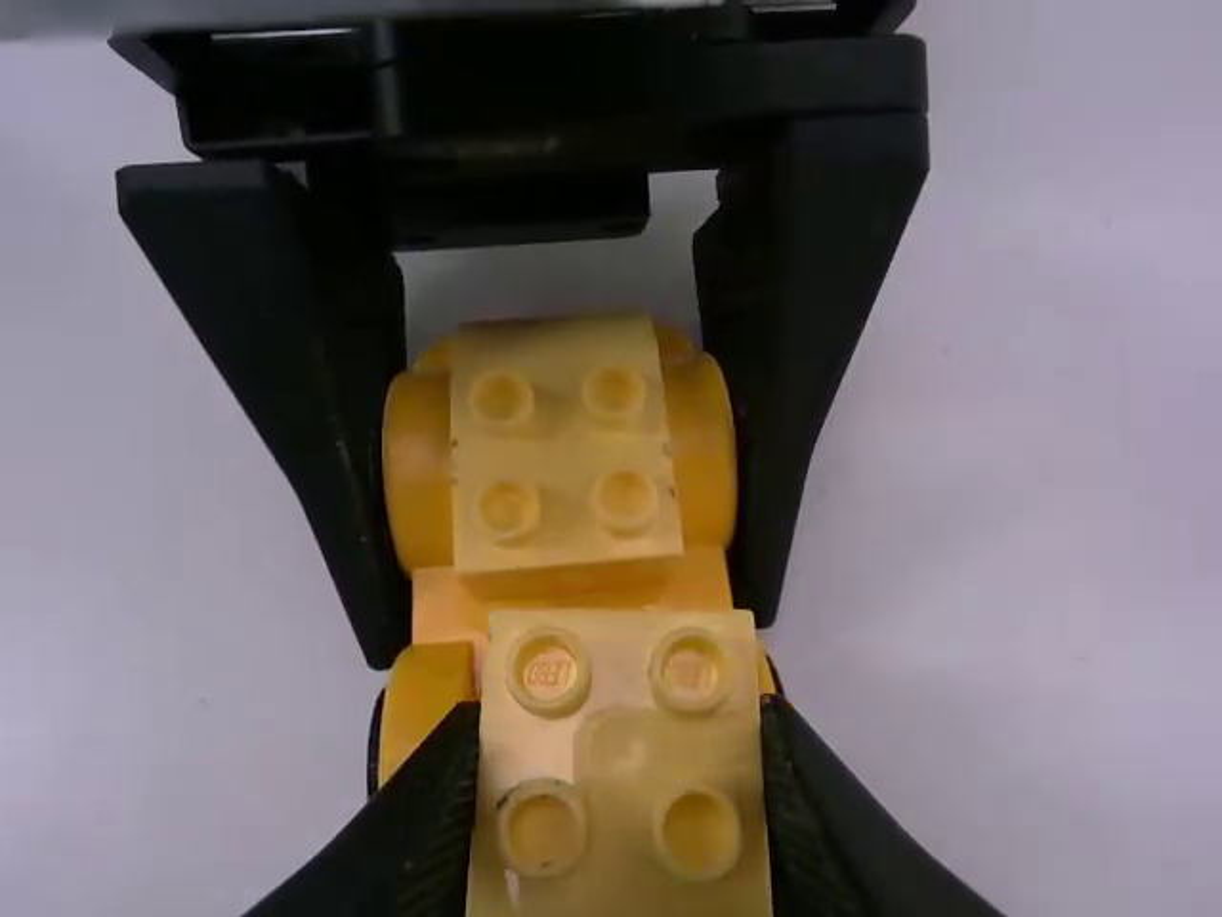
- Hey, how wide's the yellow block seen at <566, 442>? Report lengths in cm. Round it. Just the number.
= 3
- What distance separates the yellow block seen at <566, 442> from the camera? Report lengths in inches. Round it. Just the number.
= 4
